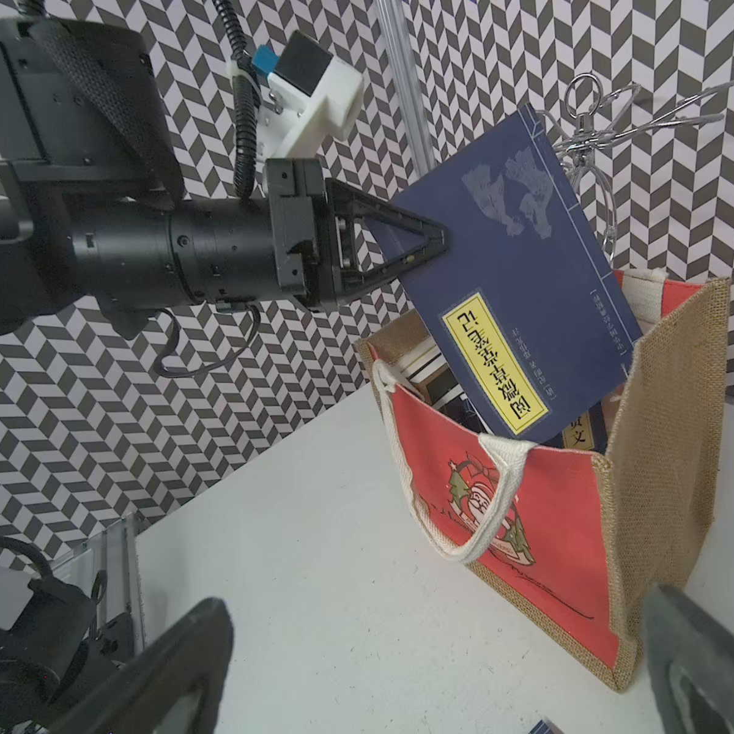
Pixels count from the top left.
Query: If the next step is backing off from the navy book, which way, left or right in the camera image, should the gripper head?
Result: left
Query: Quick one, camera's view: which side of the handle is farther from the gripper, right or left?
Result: right
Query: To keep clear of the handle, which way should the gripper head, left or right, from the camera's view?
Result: left
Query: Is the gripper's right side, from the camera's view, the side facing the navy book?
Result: yes
